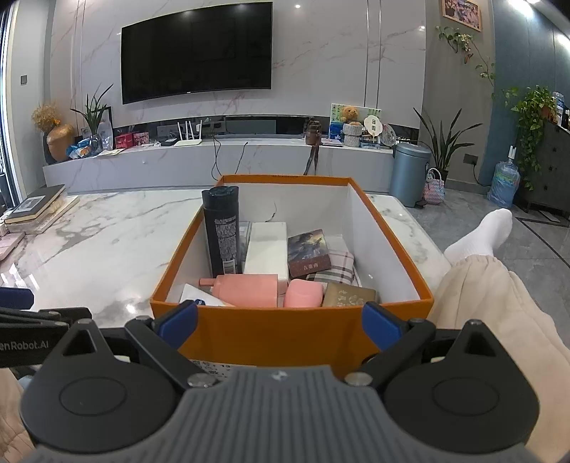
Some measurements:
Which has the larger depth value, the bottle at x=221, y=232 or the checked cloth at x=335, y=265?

The checked cloth.

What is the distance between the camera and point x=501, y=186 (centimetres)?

178.0 cm.

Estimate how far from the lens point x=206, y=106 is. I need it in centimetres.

180.7 cm.

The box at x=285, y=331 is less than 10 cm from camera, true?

No.

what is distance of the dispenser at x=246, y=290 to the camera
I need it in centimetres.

28.6 cm.

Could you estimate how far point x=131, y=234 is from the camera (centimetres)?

48.4 cm.

